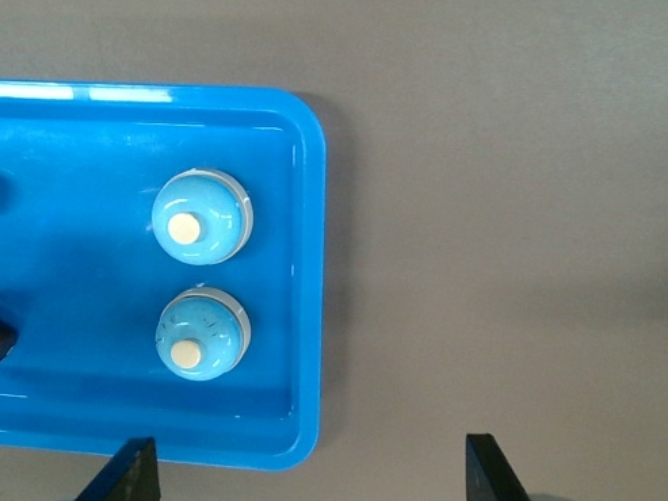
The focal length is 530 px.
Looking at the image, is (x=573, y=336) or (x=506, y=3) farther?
(x=573, y=336)

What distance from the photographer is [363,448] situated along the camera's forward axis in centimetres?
39.8

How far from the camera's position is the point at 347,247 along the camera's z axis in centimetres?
35.9

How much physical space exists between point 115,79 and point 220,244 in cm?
13.2

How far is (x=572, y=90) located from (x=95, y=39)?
305mm

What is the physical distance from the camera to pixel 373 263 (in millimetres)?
360

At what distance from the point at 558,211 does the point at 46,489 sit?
464mm

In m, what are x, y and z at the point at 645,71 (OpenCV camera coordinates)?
(0.187, -0.108, 0.308)

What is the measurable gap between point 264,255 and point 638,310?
0.839 feet

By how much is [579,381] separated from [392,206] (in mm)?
182

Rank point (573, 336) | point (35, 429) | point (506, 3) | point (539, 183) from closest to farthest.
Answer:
point (506, 3), point (539, 183), point (573, 336), point (35, 429)

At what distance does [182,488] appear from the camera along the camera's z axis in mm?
427

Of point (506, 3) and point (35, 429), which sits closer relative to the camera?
point (506, 3)

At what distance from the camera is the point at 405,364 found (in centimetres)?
37.6

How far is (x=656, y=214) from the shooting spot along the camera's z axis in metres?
0.327

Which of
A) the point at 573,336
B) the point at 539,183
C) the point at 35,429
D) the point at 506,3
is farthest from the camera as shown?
the point at 35,429

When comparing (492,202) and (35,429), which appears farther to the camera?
(35,429)

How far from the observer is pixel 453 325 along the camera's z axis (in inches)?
14.32

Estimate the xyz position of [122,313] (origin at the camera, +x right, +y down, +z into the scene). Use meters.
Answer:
(-0.156, 0.047, 0.389)

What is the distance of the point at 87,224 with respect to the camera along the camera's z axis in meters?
0.373

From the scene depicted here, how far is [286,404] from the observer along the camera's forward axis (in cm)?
38.7

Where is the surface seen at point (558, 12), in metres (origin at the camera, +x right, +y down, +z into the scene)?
(0.133, -0.141, 0.306)

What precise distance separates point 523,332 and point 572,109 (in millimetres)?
150
